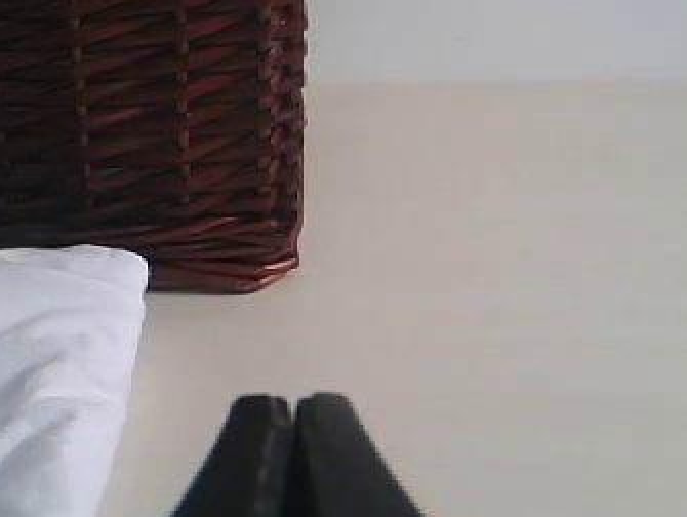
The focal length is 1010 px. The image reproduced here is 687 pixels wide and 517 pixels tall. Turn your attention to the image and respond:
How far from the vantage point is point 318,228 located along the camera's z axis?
1.692 feet

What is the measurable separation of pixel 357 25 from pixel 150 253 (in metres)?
0.252

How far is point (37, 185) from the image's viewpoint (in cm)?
45.2

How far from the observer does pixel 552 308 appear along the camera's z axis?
46.6cm

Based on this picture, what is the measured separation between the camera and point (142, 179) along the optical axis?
1.489 feet

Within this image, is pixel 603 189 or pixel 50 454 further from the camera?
pixel 603 189

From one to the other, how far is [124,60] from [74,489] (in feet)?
0.578

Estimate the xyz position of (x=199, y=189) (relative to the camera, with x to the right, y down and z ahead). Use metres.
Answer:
(-0.066, -0.031, 0.459)

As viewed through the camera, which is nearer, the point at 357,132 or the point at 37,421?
the point at 37,421

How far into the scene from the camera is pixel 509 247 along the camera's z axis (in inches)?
20.01

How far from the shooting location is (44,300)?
1.309 ft

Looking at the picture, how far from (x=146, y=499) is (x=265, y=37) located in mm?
192

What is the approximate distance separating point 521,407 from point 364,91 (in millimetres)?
304

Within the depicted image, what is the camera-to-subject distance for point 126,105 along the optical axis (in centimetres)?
42.9

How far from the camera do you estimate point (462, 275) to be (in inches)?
19.08

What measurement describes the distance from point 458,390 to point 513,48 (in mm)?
318

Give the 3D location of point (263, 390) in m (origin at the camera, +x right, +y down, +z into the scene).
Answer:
(-0.032, 0.053, 0.411)

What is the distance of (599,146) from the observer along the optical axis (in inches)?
23.69

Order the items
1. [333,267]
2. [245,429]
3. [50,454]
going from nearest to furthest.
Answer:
1. [245,429]
2. [50,454]
3. [333,267]

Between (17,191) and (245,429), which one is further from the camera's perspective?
(17,191)

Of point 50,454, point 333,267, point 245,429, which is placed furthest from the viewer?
point 333,267

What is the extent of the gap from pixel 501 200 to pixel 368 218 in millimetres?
75

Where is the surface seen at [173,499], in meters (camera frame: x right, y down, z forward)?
(-0.060, 0.085, 0.362)
